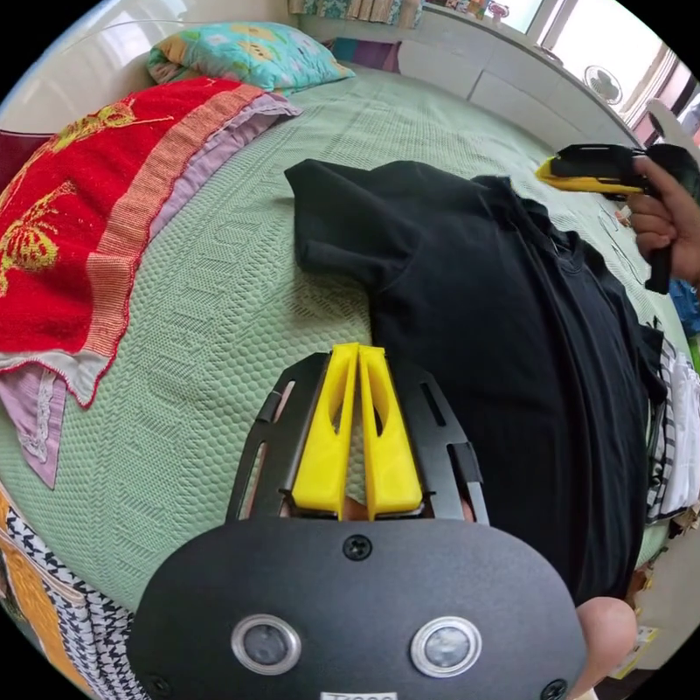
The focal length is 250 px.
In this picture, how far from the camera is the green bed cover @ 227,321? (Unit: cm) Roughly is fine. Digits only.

19

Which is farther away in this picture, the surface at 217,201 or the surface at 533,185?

surface at 533,185

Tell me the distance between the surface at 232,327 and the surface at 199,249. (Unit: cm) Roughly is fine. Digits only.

11

